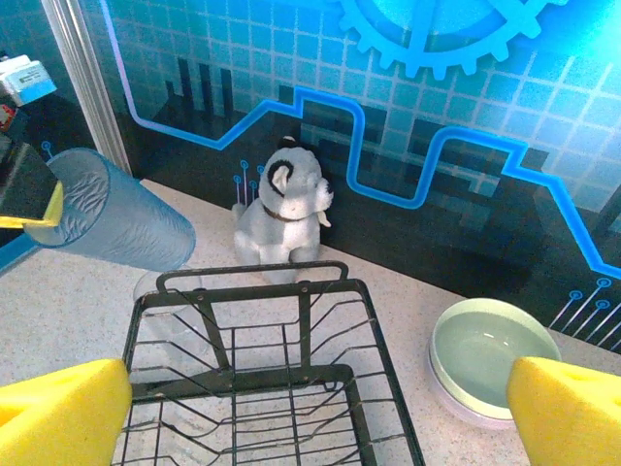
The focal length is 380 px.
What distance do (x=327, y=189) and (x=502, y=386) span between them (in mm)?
374

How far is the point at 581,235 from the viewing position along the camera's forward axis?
20.39 inches

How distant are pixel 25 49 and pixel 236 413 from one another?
0.680 metres

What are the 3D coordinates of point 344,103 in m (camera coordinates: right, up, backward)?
(0.048, 0.196, -0.556)

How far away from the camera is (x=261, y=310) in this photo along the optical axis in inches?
24.61

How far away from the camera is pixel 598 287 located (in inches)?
21.74

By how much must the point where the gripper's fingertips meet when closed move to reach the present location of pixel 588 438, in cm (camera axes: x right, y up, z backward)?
(4.8, -0.1, 2.6)

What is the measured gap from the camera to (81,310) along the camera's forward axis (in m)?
0.606

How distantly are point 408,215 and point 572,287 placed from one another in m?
0.269

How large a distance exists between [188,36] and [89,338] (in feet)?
1.623

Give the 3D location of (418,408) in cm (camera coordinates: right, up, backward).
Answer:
(14.7, -23.6, -52.1)

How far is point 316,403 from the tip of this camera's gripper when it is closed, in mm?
467

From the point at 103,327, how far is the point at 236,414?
0.256m

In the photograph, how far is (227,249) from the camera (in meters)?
0.722

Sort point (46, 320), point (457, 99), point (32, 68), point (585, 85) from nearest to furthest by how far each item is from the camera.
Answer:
point (32, 68)
point (585, 85)
point (457, 99)
point (46, 320)

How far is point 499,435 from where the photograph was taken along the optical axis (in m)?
0.500

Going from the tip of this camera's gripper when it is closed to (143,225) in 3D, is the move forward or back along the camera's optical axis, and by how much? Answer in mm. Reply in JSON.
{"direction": "forward", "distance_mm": 241}

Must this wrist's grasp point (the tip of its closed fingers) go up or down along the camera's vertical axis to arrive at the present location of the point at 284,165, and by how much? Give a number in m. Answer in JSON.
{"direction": "up", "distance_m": 0.137}

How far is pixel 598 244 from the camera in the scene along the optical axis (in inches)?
20.28

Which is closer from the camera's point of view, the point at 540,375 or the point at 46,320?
the point at 540,375

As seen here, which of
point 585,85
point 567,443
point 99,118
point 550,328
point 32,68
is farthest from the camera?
point 99,118

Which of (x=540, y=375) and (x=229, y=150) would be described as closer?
(x=540, y=375)

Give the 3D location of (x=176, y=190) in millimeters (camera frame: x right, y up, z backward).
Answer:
(-304, 103, -848)

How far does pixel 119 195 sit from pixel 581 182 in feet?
1.735

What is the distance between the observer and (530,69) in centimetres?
43.2

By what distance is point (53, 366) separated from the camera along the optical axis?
535 mm

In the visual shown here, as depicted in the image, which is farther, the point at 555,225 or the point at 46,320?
the point at 46,320
